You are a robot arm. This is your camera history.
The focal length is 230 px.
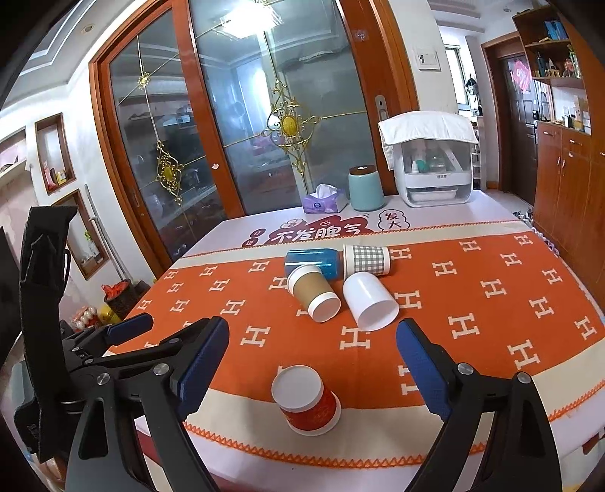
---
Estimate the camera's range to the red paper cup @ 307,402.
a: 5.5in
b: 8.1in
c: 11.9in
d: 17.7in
b
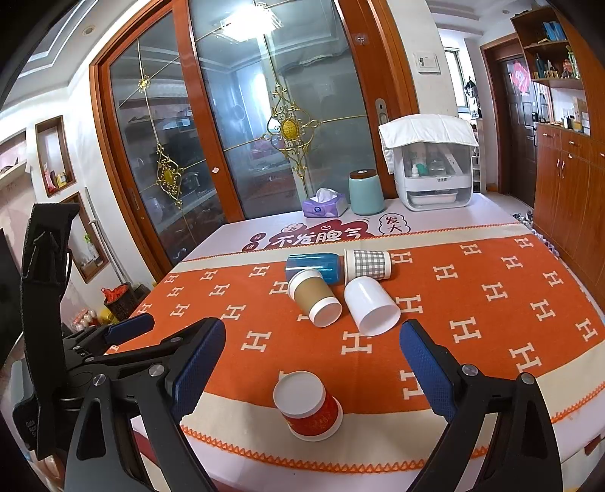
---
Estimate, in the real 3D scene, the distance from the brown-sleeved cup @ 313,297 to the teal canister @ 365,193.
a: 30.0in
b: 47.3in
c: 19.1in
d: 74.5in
c
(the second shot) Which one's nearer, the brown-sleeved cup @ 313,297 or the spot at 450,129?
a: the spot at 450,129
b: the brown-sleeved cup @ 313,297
b
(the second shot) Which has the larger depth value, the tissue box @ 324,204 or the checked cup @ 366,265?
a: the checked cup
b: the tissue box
b
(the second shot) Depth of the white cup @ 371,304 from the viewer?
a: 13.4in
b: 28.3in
a
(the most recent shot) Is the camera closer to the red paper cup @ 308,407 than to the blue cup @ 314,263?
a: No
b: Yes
b
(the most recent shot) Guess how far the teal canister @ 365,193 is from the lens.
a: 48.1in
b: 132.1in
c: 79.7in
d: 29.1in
d
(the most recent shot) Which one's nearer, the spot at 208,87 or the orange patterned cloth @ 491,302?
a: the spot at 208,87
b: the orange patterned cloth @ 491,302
b
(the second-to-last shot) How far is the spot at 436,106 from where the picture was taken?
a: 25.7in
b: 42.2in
a
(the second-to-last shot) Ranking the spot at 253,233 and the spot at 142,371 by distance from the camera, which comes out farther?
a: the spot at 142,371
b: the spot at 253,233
b
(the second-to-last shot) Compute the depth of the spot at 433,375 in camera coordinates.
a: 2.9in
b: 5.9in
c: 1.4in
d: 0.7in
a
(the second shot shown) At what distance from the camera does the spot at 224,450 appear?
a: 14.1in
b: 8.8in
b
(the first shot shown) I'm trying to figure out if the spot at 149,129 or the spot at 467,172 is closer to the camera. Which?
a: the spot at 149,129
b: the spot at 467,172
b
